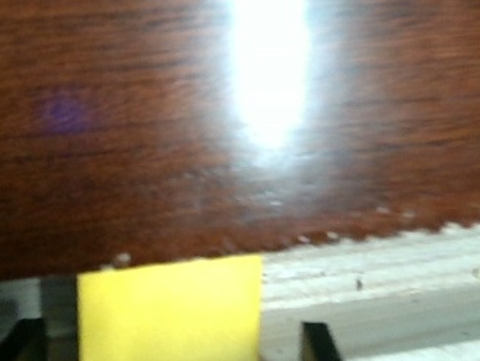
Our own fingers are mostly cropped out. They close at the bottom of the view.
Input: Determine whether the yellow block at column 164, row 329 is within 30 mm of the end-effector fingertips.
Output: yes
